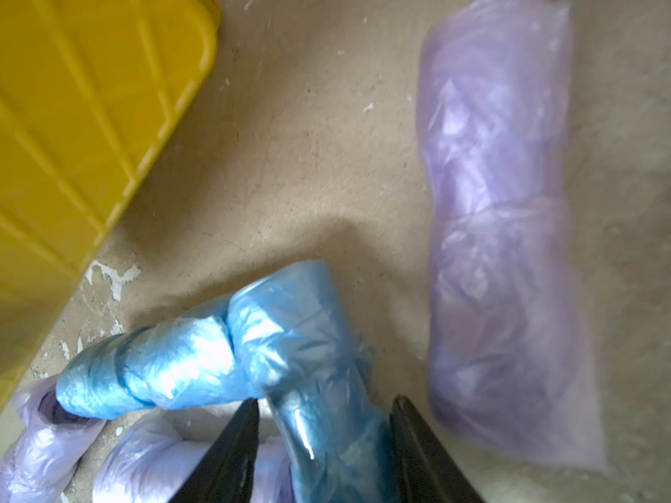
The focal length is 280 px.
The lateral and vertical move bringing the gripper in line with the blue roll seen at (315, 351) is 0.3 centimetres to the left and 2.1 centimetres up.
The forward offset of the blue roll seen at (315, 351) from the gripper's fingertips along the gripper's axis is 0.6 centimetres.
